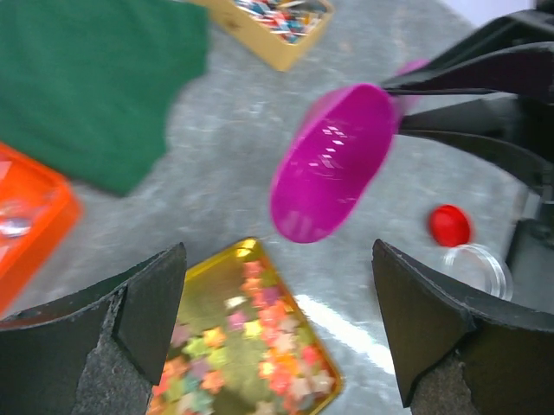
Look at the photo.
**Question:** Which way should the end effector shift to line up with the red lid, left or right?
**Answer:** right

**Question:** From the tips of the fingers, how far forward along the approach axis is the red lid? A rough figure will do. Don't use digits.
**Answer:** twenty centimetres

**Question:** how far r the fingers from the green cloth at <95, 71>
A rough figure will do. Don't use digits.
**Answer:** thirty-six centimetres

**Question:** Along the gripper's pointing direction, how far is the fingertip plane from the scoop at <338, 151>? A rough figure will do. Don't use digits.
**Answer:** nine centimetres

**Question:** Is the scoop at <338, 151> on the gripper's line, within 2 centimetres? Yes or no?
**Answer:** no

